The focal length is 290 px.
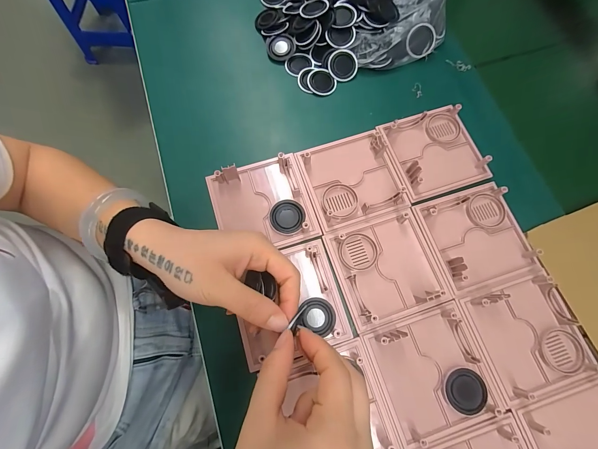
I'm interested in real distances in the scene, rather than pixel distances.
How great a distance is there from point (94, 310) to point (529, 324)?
44.9 centimetres

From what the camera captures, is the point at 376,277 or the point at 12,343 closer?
the point at 12,343

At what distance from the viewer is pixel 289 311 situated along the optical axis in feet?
0.685

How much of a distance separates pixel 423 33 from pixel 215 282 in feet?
1.356

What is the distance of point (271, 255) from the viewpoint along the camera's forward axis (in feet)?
0.704

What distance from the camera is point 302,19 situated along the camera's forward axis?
39.0cm

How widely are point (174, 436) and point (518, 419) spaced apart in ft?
1.296

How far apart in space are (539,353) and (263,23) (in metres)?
0.519

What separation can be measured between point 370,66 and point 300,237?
25.5cm

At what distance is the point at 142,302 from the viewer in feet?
1.141

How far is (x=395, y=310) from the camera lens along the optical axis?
299mm

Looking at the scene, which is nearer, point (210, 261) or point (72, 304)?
point (210, 261)

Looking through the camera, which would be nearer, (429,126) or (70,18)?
(429,126)

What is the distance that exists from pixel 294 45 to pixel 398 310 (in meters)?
0.364

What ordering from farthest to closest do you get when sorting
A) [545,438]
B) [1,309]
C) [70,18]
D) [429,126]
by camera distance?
1. [70,18]
2. [429,126]
3. [545,438]
4. [1,309]

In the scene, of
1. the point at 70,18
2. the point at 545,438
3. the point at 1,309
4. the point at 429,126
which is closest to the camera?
the point at 1,309

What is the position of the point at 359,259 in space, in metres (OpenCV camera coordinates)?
(0.066, 0.038, 0.313)

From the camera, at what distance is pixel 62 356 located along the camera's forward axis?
0.837ft

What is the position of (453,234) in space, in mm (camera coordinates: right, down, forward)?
(174, 11, 325)

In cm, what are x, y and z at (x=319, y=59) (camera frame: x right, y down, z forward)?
(2.8, -22.6, 39.6)

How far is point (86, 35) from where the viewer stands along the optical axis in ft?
4.071

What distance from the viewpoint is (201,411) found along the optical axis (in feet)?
1.303

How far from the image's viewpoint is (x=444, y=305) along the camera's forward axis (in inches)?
11.86
